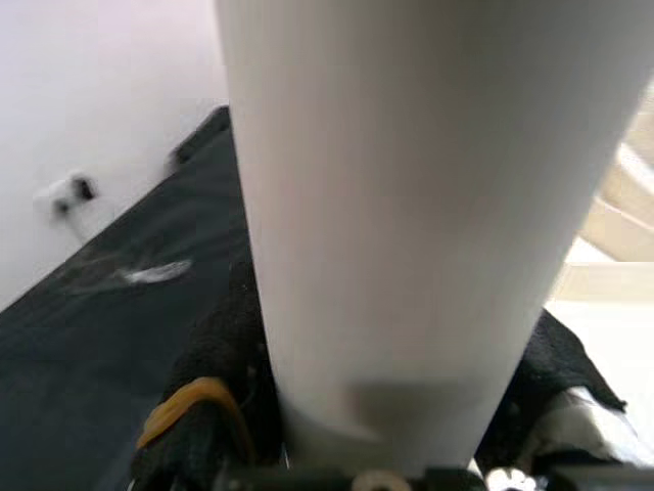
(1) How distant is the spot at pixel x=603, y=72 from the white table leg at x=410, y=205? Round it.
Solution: Roughly 3 centimetres
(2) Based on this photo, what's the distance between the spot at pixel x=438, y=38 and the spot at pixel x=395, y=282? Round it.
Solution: Roughly 4 centimetres
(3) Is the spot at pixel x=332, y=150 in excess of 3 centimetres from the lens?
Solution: Yes
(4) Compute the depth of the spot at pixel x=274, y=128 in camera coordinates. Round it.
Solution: Roughly 6 centimetres
